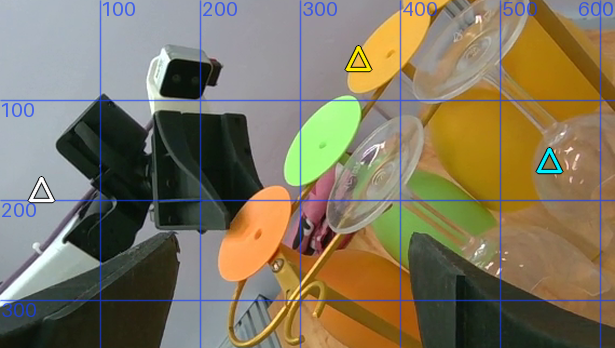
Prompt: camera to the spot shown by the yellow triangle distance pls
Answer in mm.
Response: 357mm

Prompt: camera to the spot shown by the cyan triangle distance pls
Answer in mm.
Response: 259mm

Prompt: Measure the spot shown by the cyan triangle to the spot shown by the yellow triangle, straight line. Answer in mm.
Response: 160mm

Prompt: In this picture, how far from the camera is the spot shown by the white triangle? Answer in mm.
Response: 819mm

